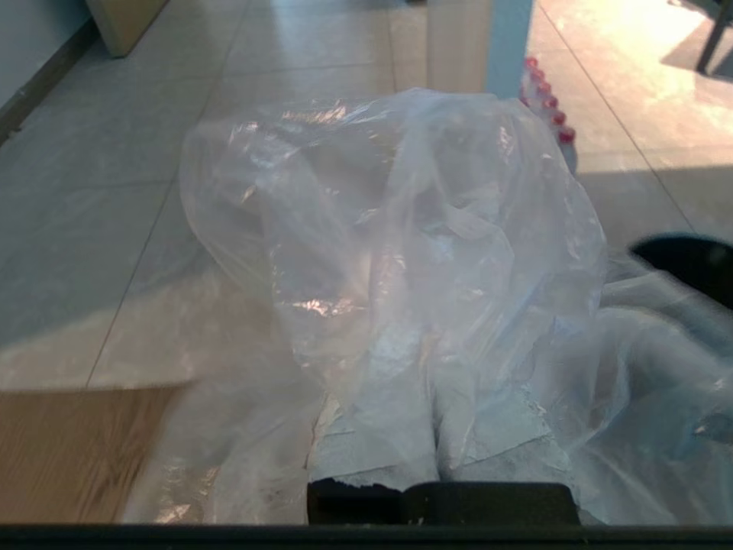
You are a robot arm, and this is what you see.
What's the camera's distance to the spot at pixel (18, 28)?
I'd estimate 161.9 centimetres.
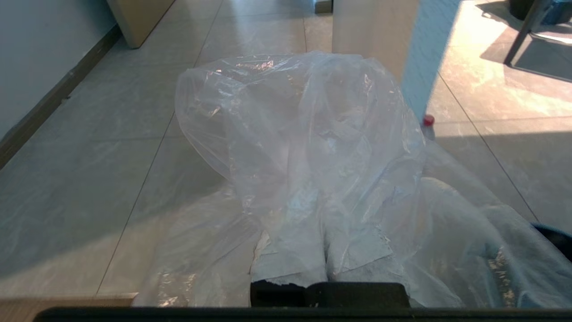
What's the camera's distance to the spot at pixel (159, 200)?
I'd estimate 94.8 centimetres.
